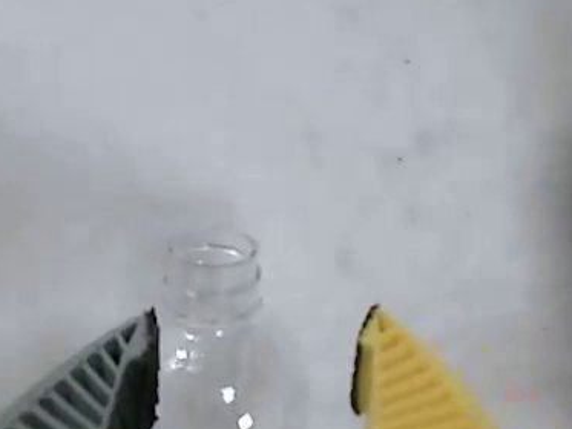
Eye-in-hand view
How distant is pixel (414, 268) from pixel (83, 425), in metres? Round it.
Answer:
0.09 metres
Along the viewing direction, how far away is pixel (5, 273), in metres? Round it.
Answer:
0.15 metres
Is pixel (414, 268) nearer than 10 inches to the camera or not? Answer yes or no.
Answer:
Yes
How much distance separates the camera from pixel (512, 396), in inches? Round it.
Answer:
7 inches
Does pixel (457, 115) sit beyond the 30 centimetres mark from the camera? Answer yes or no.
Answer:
No
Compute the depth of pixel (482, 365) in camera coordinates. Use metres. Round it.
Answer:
0.17 metres
